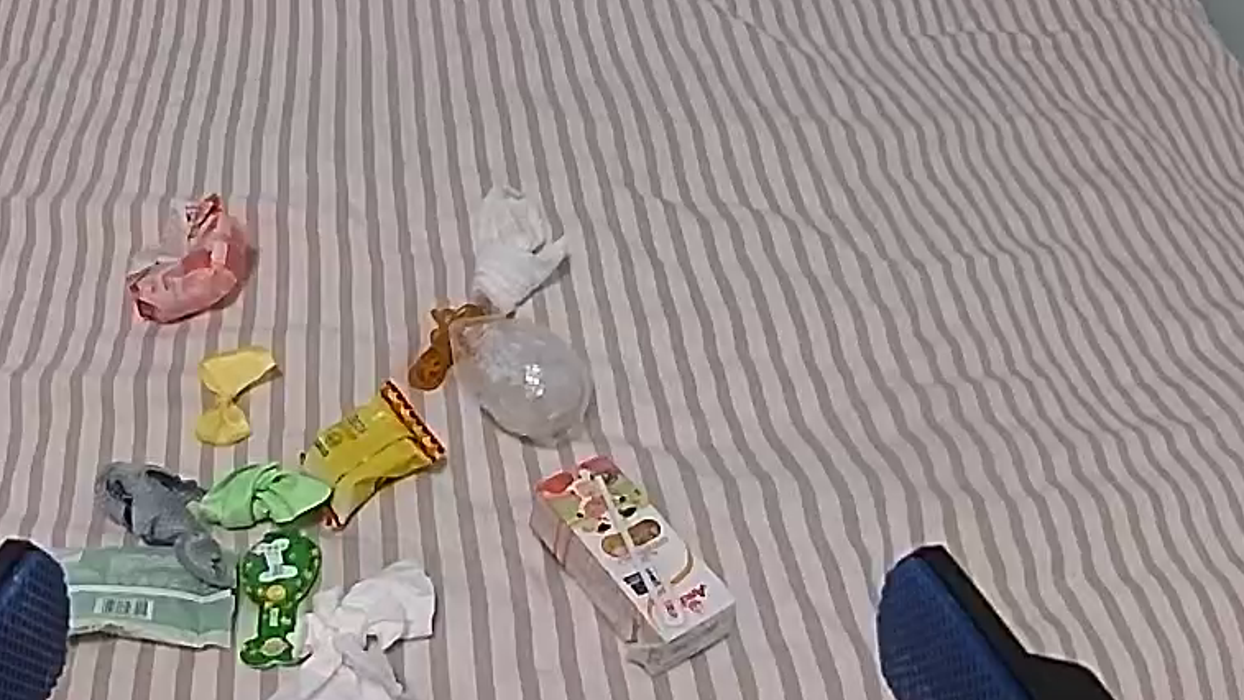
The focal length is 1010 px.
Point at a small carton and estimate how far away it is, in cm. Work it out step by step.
Pixel: (597, 521)
Edges: (586, 592), (673, 527)
Apparent span = sqrt((673 - 586)**2 + (592 - 527)**2) = 109 px
Physical span ~ 5.7 cm
Distance from the camera = focal length * physical span / apparent span = 1010 * 5.7 / 109 = 52.8 cm
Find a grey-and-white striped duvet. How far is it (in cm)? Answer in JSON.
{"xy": [934, 217], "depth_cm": 75.1}
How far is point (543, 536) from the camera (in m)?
0.548
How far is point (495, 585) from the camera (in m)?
0.534
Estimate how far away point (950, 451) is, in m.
0.595
